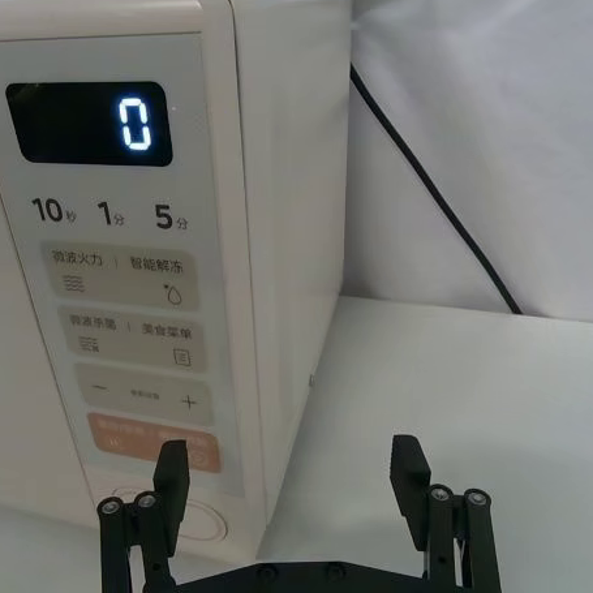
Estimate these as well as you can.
Give your best guess for how wide the digital display is.
[A] 0.012 m [B] 0.006 m [C] 0.049 m [D] 0.024 m
D
between the wide cream pill-shaped button and the digital display which is further from camera
[A] the wide cream pill-shaped button [B] the digital display
A
How far into the scene is the narrow panel, counting from the camera?
[A] 0.107 m [B] 0.066 m [C] 0.172 m [D] 0.041 m
C
